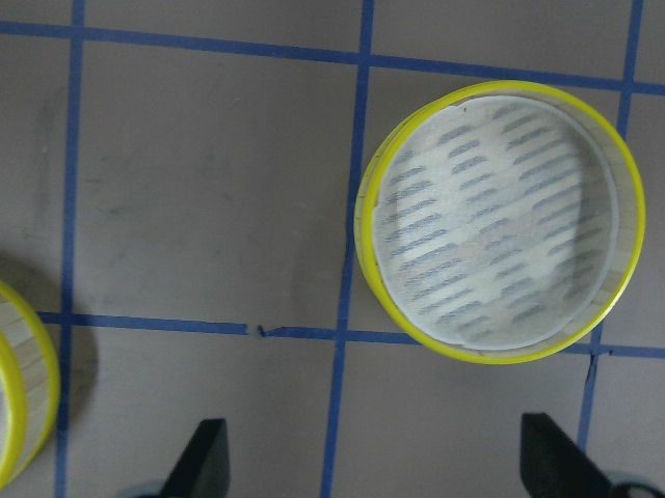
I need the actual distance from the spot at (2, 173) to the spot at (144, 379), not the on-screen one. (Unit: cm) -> Approx. 21.0 cm
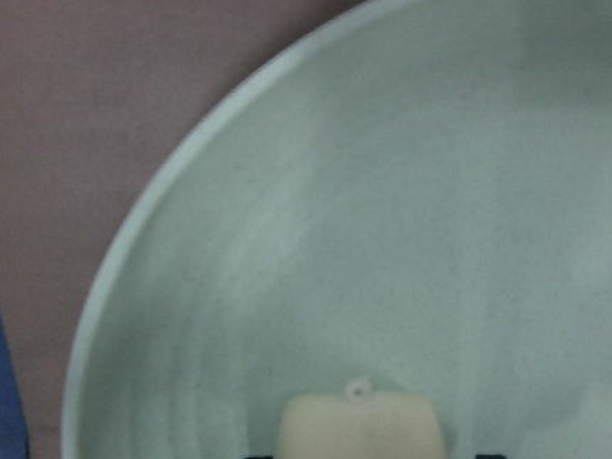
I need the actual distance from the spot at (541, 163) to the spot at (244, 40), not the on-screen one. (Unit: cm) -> Approx. 6.5 cm
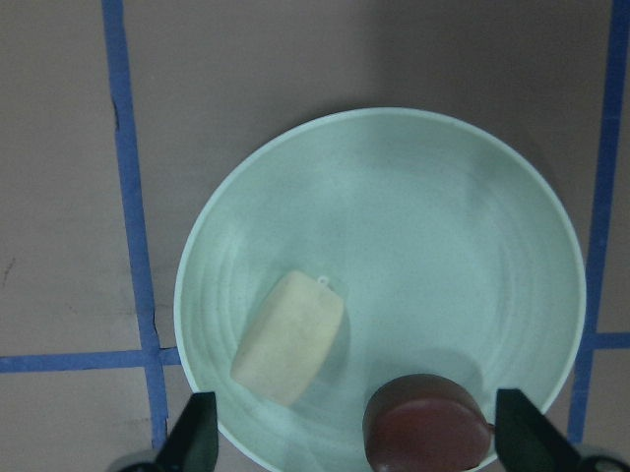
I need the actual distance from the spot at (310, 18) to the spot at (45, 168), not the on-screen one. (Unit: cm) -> Approx. 15.0 cm
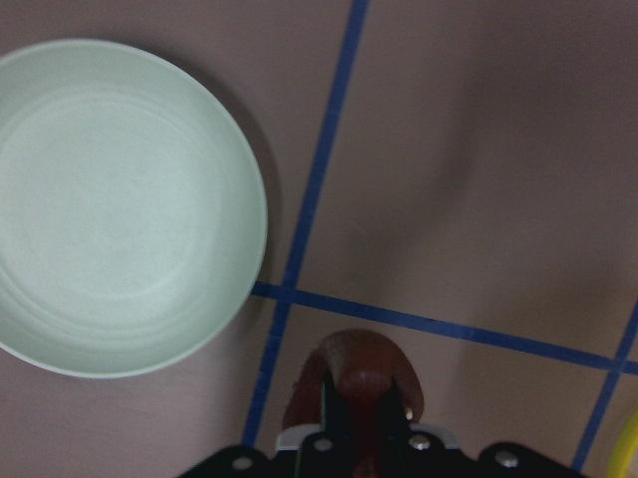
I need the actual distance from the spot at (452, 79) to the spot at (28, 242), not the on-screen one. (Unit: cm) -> Approx. 28.6 cm
